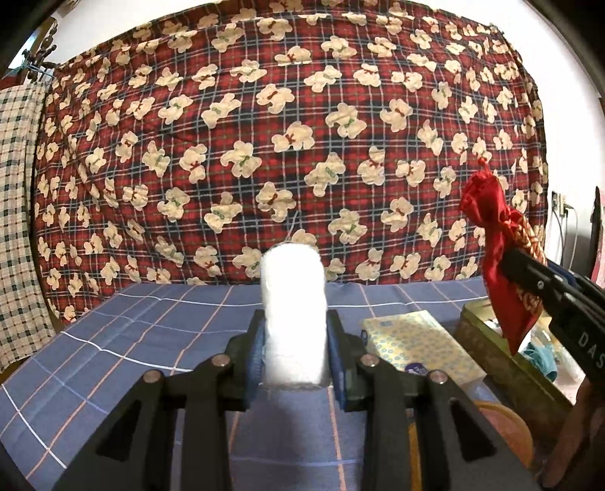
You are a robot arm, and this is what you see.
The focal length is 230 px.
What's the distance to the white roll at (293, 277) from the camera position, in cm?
11.9 centimeters
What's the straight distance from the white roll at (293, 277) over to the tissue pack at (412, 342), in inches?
6.1 inches
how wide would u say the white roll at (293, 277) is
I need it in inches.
1.1 inches
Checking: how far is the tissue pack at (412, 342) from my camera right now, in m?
0.194 meters
